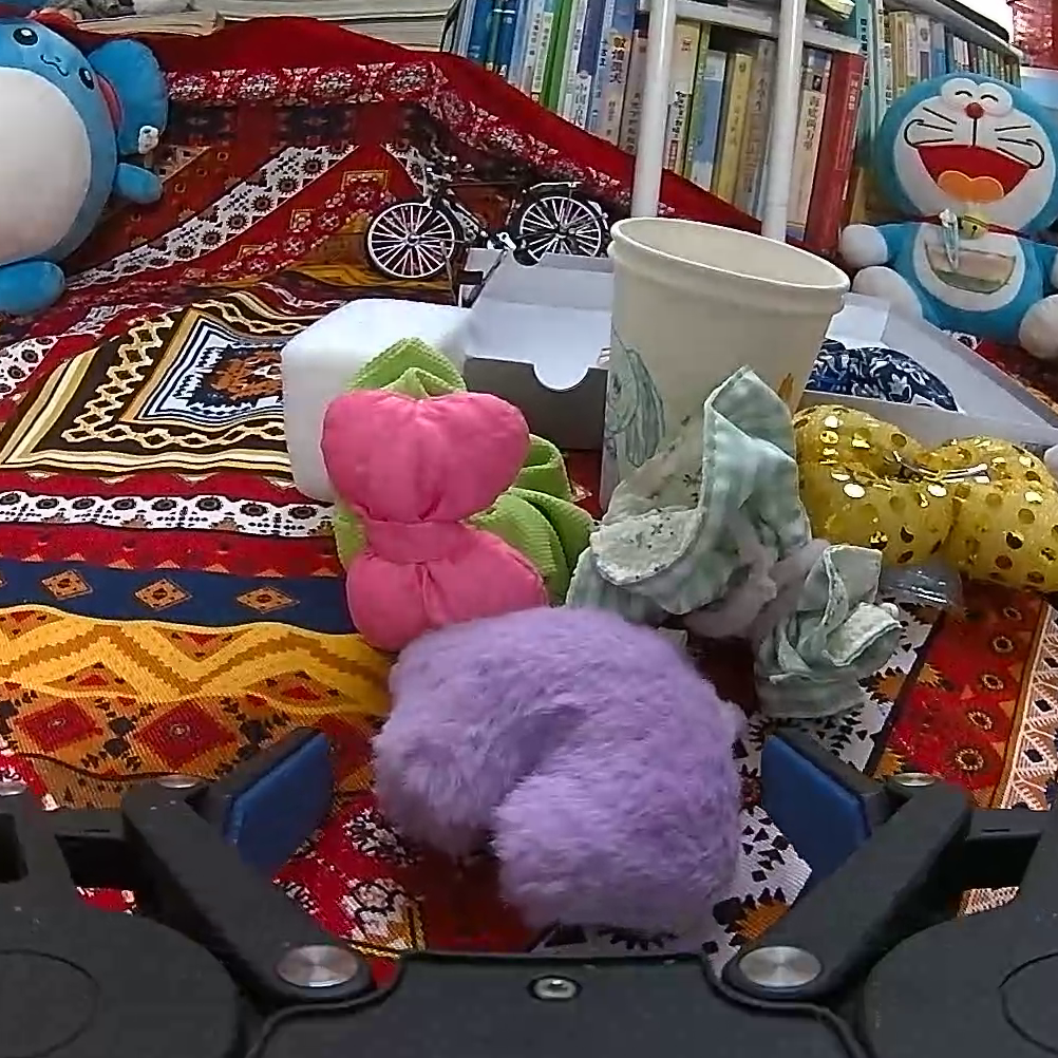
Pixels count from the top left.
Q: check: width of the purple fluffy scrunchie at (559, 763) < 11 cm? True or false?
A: true
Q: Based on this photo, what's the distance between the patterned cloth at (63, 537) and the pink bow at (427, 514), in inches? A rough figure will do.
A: 5 in
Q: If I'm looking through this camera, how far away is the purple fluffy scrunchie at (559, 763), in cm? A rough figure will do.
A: 14 cm
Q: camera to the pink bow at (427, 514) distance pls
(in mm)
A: 168 mm
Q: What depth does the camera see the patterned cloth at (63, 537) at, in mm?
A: 217 mm
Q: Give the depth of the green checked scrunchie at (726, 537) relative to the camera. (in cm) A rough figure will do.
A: 17 cm
